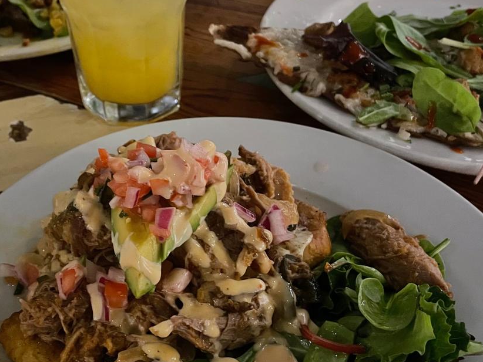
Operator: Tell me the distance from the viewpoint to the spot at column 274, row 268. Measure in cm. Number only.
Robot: 31.6
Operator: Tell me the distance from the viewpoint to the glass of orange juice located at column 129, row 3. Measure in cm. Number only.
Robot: 40.3
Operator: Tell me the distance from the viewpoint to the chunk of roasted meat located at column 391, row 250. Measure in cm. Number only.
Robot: 31.4
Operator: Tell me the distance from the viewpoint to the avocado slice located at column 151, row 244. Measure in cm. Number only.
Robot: 28.6
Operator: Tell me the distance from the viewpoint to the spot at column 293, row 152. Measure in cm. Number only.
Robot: 37.1
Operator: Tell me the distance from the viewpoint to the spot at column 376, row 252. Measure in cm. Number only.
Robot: 32.0
